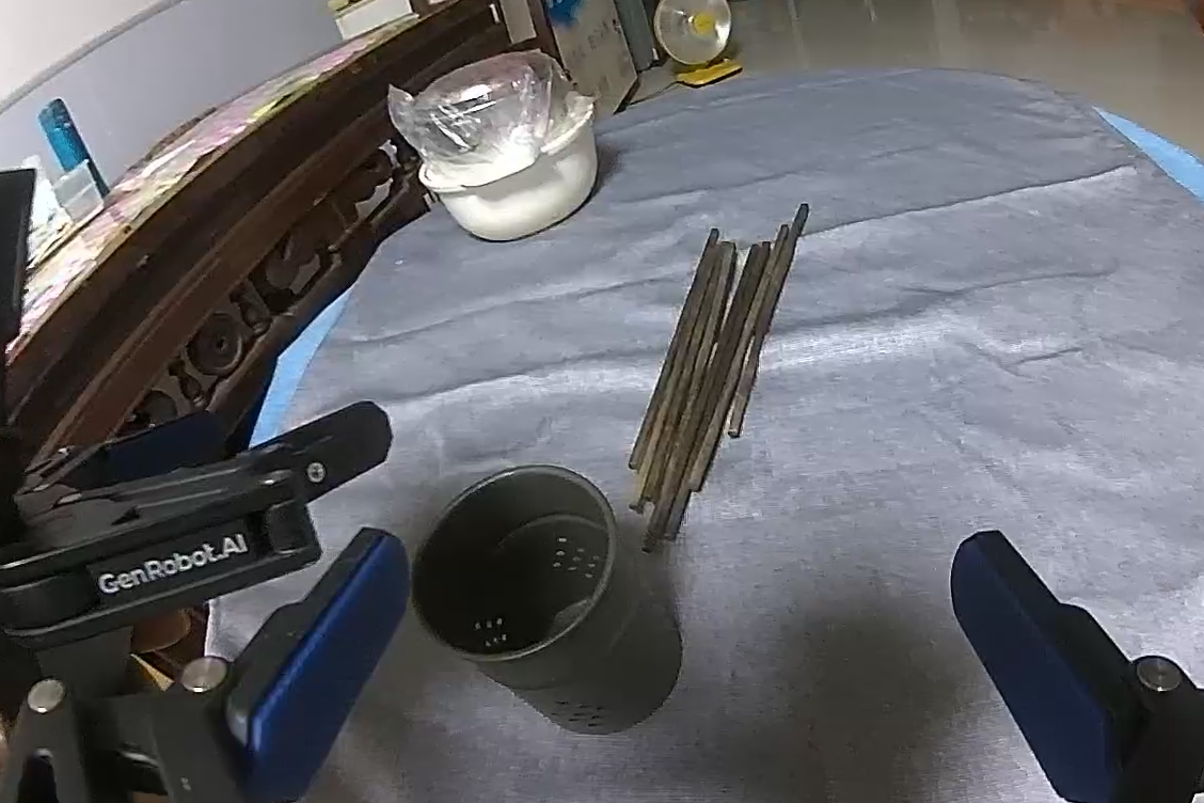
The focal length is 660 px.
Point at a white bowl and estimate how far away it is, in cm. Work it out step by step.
Position in the image: (523, 203)
Opposite edges: (448, 210), (595, 156)
Span in the image = √((595 − 448)² + (210 − 156)²) = 157 px
Real span ≈ 15.0 cm
Depth = focal length × real span / span in the image = 660 × 15.0 / 157 = 63.1 cm
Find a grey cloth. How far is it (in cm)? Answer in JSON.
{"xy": [1022, 337], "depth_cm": 35.1}
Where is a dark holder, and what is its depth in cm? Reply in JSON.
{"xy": [529, 584], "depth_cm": 24.7}
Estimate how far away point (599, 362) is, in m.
0.43
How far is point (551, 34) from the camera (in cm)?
157.4
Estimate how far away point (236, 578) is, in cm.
14.1
